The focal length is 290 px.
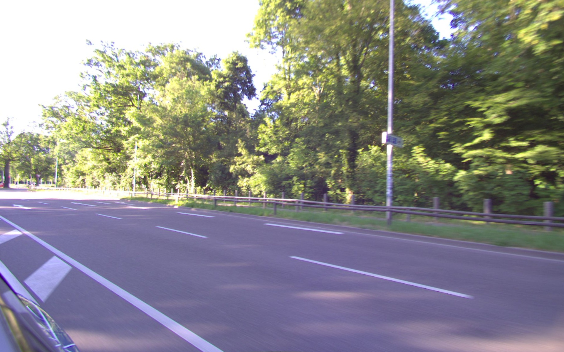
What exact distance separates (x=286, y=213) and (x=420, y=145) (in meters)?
7.33

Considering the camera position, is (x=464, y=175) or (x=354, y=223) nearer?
(x=354, y=223)

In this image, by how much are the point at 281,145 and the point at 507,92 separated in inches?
712

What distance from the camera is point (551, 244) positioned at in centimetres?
581

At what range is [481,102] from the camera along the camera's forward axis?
10451 mm

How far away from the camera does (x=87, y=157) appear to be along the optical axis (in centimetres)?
5201

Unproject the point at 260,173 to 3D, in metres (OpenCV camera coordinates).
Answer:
(-1.25, -0.09, 22.03)

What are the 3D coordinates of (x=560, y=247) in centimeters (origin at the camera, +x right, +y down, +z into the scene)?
(558, 139, 578)

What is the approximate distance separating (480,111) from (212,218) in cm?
1164

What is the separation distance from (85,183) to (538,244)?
196 ft

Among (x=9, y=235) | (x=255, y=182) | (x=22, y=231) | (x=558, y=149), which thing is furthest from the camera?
(x=255, y=182)

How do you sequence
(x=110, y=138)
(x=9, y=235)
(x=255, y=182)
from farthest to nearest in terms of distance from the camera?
(x=110, y=138) → (x=255, y=182) → (x=9, y=235)

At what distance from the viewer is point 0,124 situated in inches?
2579

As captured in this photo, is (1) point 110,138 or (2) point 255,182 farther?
(1) point 110,138

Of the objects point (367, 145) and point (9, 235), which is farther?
point (367, 145)

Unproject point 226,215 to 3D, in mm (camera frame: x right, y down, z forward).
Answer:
(-2342, 1791, 13346)

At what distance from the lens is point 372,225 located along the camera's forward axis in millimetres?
8911

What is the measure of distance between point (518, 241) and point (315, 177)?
47.6 feet

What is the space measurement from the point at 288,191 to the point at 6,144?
7509 centimetres

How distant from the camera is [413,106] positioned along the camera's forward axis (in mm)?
13662

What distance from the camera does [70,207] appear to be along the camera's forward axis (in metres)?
17.0

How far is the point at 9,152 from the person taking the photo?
215 ft

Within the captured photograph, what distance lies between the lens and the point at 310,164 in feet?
70.1
